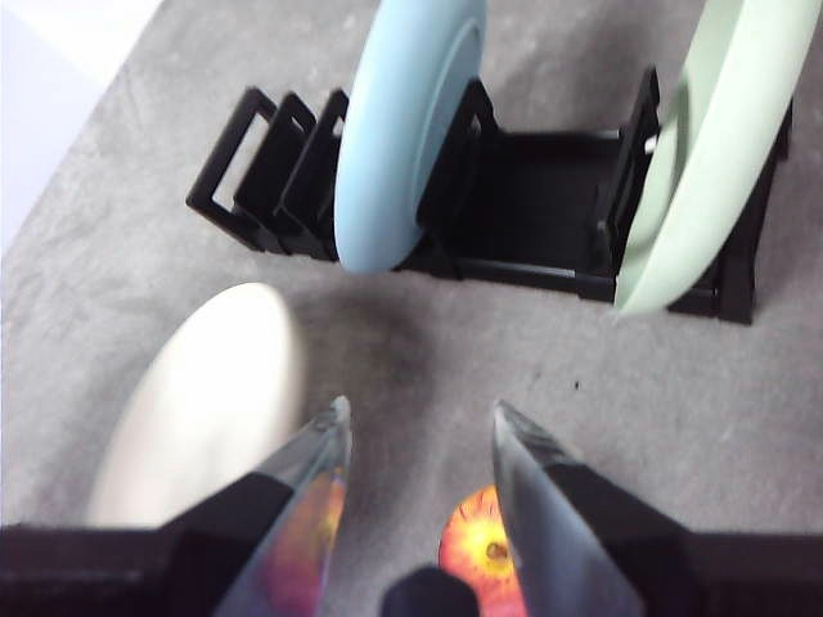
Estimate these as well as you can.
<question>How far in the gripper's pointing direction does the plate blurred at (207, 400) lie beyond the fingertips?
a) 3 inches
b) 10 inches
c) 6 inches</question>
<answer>b)</answer>
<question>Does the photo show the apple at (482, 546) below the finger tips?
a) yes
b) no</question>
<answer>a)</answer>
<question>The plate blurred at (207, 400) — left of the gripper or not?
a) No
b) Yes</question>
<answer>b)</answer>
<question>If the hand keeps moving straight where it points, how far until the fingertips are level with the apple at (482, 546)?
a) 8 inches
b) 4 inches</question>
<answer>b)</answer>
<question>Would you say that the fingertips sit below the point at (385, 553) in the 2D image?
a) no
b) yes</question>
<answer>a)</answer>
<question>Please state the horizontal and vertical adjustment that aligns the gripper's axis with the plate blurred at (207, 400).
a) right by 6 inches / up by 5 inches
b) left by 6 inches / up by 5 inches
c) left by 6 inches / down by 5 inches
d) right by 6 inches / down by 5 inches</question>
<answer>c)</answer>
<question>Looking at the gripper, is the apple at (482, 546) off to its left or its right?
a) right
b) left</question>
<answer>a)</answer>
